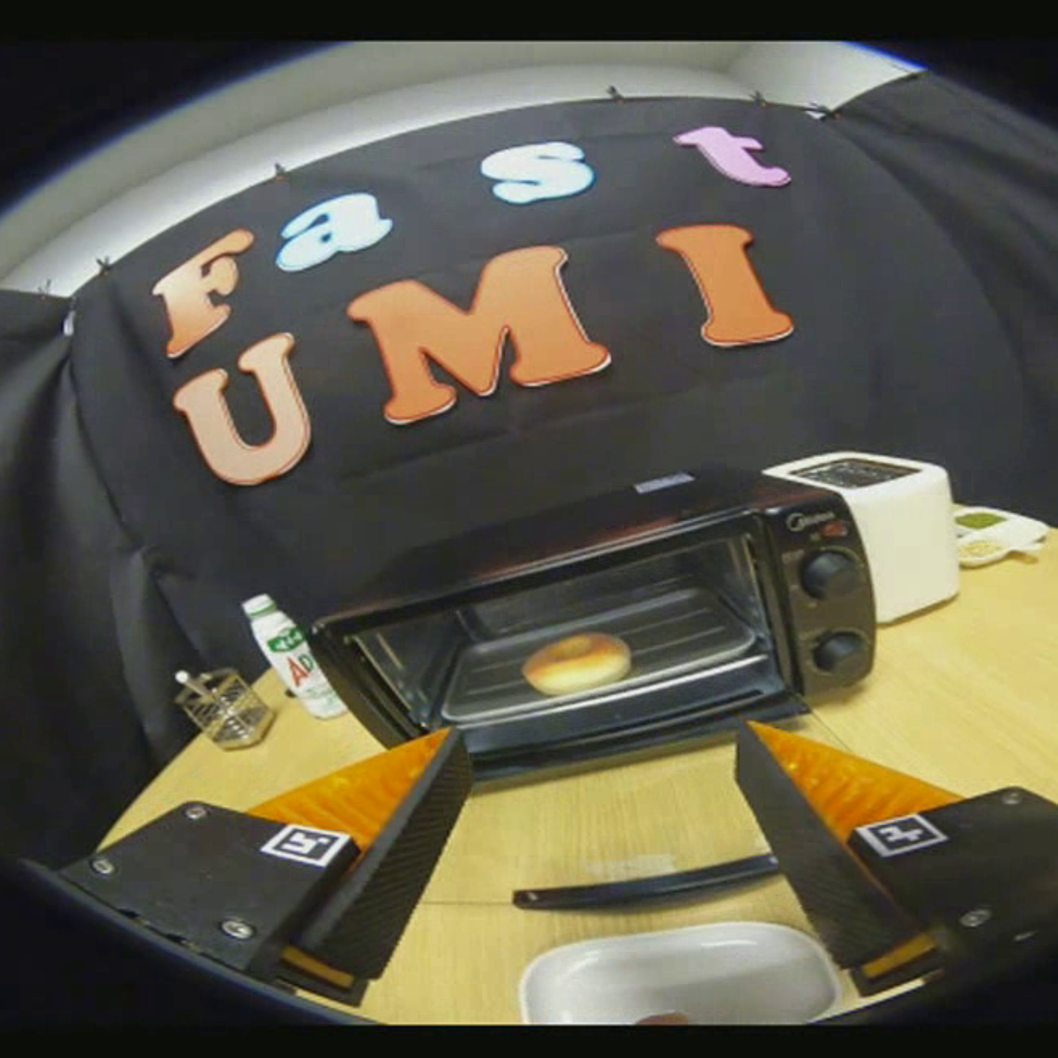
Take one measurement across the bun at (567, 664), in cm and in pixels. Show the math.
Actual size ~ 8.2 cm
Endpoints: (523, 676), (627, 650)
Apparent size = sqrt((627 - 523)**2 + (676 - 650)**2) = 107 px
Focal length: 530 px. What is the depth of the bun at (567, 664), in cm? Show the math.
Distance = focal length * actual size / apparent size = 530 * 8.2 / 107 = 40.6 cm
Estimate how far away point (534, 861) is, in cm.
27.1
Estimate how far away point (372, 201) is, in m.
0.616
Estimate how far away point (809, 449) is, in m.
0.785
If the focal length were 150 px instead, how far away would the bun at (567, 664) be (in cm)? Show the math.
Distance = focal length * actual size / apparent size = 150 * 8.2 / 107 = 11.5 cm
